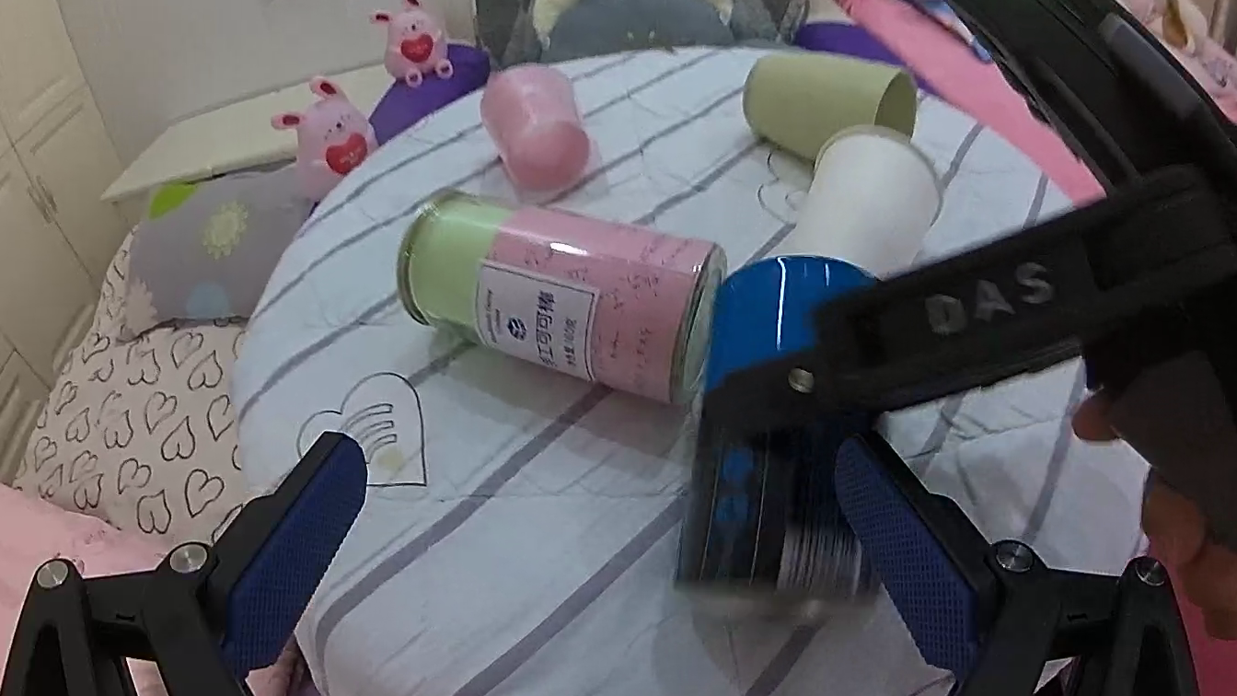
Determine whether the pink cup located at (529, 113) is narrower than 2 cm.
no
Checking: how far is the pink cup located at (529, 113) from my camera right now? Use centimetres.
~33.2 cm
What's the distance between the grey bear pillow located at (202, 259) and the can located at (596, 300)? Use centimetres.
~102.6 cm
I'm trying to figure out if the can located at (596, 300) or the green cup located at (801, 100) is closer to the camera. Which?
the can
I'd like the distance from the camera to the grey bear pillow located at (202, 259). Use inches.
~35.3 in
